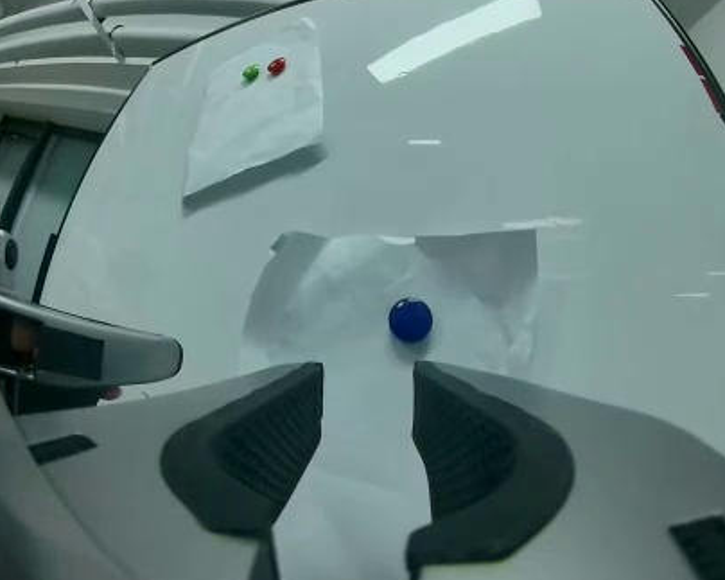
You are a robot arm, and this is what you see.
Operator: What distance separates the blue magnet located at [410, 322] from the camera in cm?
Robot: 18.1
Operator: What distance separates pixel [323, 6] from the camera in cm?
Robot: 29.8
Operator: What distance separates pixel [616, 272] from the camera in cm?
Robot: 14.8
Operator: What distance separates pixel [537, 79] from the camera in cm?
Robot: 18.0
